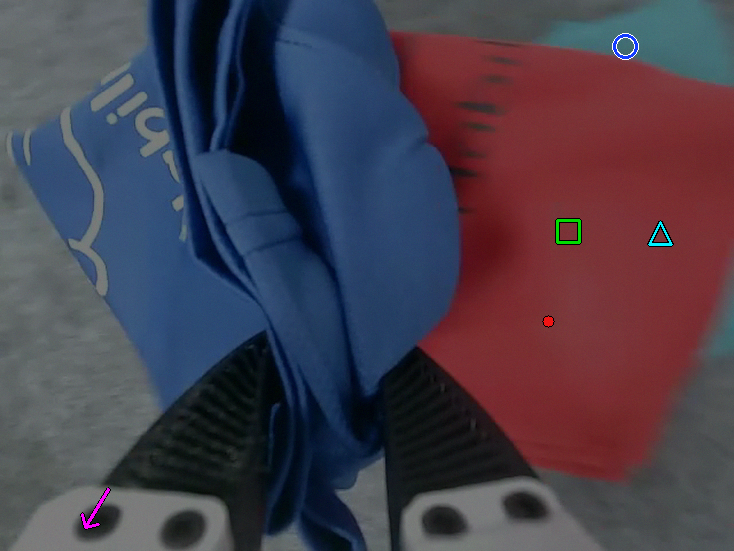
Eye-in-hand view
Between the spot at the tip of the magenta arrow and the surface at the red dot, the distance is 154mm.
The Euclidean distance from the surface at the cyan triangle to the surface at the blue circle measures 74mm.
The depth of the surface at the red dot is 185mm.
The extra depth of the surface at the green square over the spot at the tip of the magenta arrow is 103mm.
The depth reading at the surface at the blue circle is 194mm.
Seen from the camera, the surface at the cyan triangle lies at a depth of 172mm.
